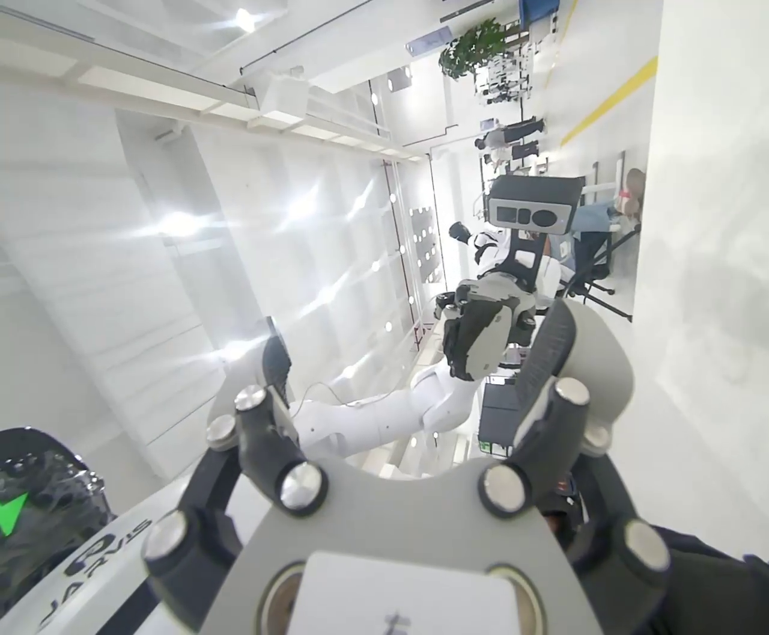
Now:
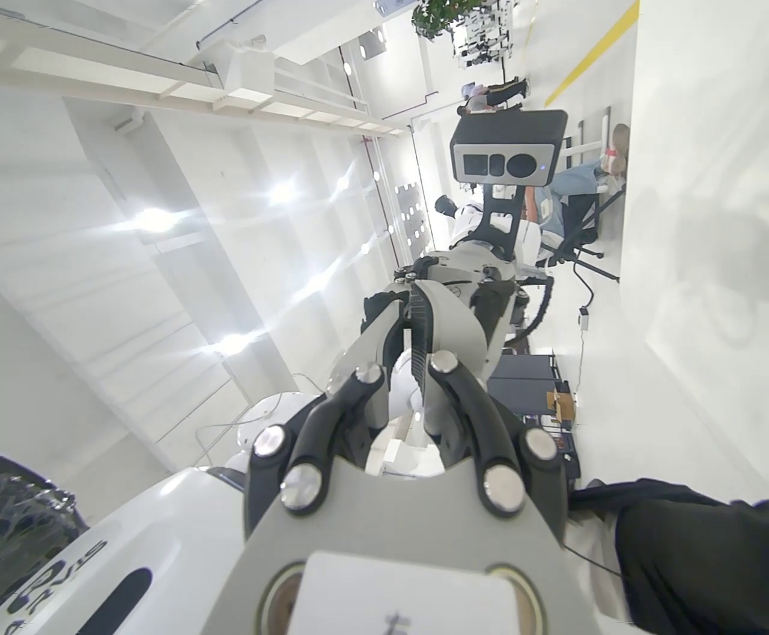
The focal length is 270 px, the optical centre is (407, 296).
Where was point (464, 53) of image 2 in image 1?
[485, 92]
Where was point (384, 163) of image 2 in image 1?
[401, 186]
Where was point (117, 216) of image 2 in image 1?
[145, 218]
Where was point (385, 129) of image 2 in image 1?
[405, 155]
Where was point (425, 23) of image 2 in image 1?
[451, 64]
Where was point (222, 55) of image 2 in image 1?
[262, 81]
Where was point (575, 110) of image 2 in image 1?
[590, 151]
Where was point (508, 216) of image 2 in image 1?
[531, 254]
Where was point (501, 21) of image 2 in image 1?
[522, 66]
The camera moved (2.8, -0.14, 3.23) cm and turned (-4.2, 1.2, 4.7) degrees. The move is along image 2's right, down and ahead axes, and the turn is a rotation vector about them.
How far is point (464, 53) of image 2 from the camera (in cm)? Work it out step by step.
In image 1: (485, 92)
Lens distortion: small
With the camera's turn undone = (485, 92) rotated by (4.2, -1.2, -4.7) degrees = (465, 54)
Disparity in x = 465 - 464 = 1 px, too small to triangulate
Depth by eye: about 531.7 cm
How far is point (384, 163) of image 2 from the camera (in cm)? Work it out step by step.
In image 1: (401, 186)
Lens distortion: small
With the camera's turn undone = (401, 186) rotated by (4.2, -1.2, -4.7) degrees = (385, 163)
Disparity in x = 385 - 384 = 1 px, too small to triangulate
Depth by eye: about 716.1 cm
